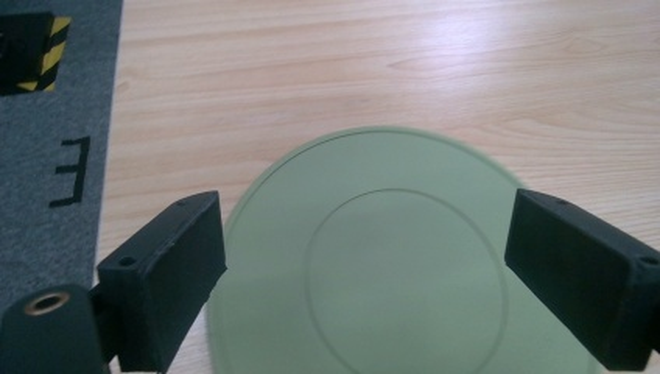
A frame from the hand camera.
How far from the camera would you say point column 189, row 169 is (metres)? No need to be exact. 0.17 metres
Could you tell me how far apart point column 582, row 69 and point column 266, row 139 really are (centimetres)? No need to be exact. 21 centimetres
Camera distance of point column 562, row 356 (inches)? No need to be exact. 5 inches
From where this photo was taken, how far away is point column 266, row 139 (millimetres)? 180 millimetres
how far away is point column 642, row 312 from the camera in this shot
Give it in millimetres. 62 millimetres
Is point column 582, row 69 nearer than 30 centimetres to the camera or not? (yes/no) yes
